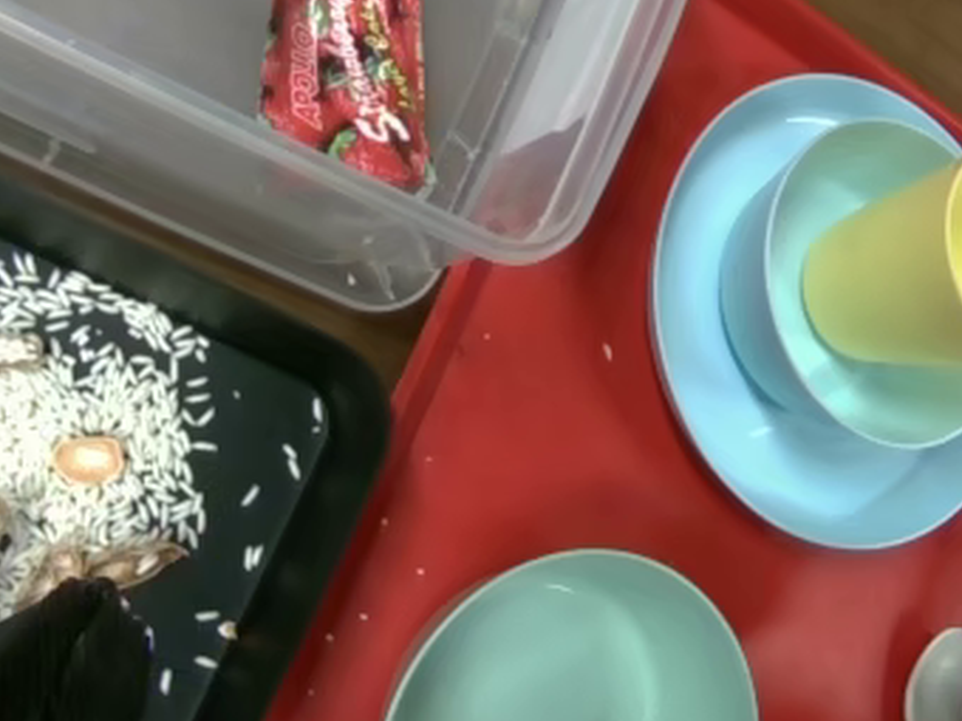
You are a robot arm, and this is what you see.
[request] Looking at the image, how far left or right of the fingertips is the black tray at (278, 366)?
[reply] Left 9cm
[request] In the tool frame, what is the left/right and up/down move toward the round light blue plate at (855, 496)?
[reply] Right 11cm; down 16cm
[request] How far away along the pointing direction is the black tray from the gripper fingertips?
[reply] 18cm
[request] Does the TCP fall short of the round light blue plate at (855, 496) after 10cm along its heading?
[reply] Yep
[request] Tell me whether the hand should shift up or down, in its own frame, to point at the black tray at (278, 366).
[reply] Down
